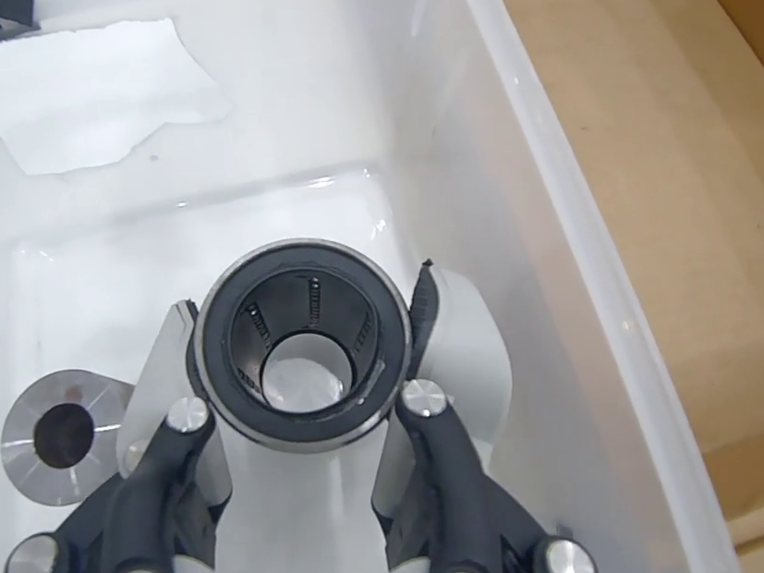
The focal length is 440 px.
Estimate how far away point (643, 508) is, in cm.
7.8
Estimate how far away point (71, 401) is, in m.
0.127
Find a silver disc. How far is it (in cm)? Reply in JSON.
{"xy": [65, 439], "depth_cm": 12.9}
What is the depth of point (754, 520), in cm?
15.0
